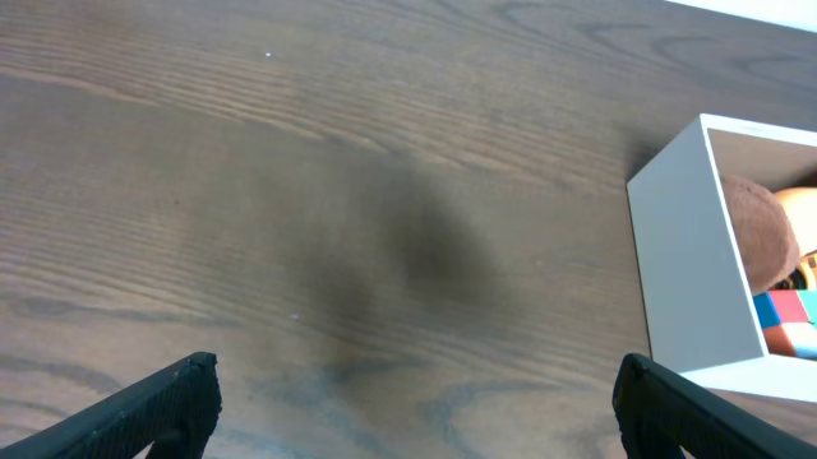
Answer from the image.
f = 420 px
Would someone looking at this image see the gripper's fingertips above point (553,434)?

yes

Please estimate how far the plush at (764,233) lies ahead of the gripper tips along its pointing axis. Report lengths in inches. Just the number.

7.7

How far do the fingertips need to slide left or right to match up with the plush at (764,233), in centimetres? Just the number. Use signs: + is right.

25.5

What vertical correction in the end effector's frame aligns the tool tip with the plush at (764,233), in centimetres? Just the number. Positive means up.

-6.1

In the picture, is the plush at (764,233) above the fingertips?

yes

